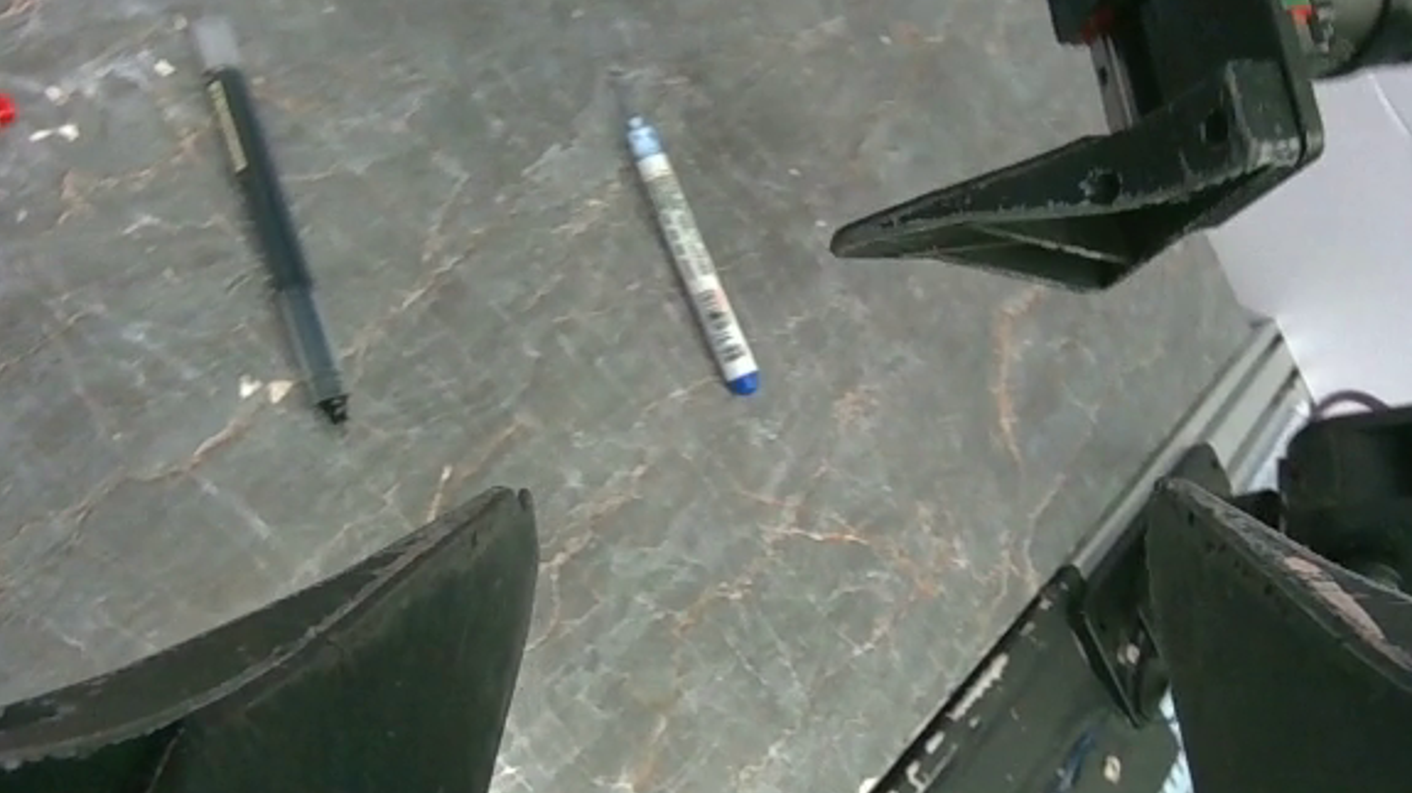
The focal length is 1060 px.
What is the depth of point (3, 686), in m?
0.219
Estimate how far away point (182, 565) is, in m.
0.249
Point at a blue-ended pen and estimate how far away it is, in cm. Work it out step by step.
Position in the image: (664, 190)
Edge pixels: (614, 77), (749, 393)
Apparent size = √((749 − 614)² + (393 − 77)²) = 344 px
Physical size ≈ 12.9 cm
Distance = focal length × physical size / apparent size = 1060 × 12.9 / 344 = 39.8 cm
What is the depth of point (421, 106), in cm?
33.2
